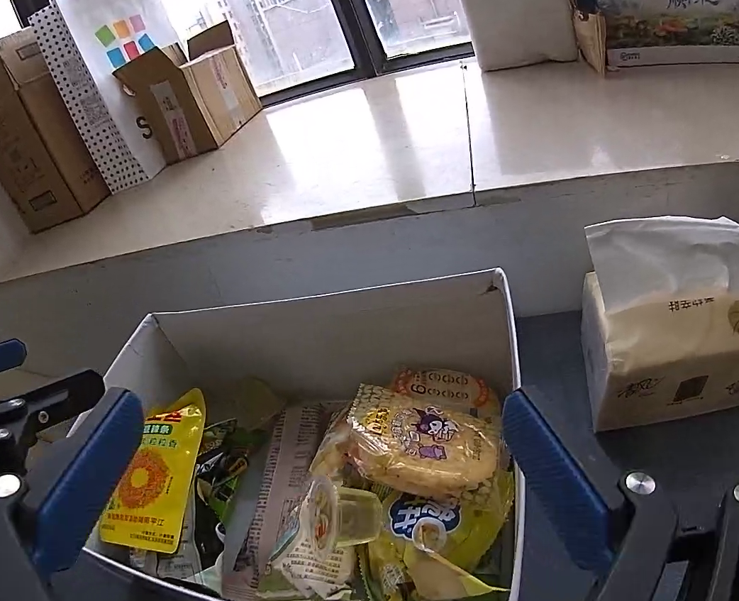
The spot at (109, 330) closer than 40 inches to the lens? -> yep
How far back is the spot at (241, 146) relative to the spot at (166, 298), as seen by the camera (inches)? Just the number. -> 6.5
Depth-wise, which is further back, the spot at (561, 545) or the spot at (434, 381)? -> spot at (434, 381)
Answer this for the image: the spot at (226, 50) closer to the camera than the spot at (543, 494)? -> nope
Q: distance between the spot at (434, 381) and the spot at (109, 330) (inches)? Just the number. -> 19.6
